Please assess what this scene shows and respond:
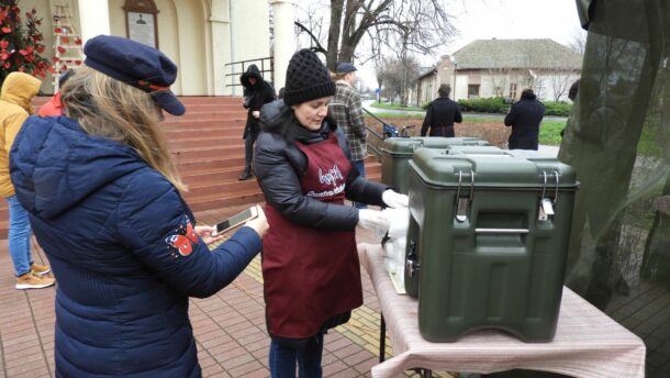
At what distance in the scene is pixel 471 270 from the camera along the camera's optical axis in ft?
4.66

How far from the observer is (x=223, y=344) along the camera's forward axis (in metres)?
3.39

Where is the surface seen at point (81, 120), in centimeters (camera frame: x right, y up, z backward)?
(-69, 19, -126)

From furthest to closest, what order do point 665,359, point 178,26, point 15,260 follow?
point 178,26
point 15,260
point 665,359

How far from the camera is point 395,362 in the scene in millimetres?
1440

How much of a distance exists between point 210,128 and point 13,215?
17.7 feet

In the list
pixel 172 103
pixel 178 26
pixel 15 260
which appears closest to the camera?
pixel 172 103

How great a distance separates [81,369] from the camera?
4.59 feet

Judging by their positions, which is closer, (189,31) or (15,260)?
(15,260)

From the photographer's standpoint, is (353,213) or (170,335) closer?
(170,335)

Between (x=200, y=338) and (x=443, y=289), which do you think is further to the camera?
(x=200, y=338)

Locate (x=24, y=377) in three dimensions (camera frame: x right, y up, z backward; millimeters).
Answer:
(-1996, -1212, -2984)

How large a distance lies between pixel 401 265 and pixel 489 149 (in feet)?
1.93

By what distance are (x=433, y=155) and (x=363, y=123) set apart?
162 inches

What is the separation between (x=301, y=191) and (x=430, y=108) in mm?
6173

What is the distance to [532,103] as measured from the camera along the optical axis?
7305mm

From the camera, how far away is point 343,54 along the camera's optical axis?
1922cm

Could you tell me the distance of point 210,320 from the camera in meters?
3.78

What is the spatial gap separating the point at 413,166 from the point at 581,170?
1325 mm

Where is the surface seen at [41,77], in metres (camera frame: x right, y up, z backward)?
(-5.88, 2.23, -9.28)

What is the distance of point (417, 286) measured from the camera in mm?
1700

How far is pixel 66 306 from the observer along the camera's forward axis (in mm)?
1396

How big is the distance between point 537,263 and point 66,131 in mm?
1403
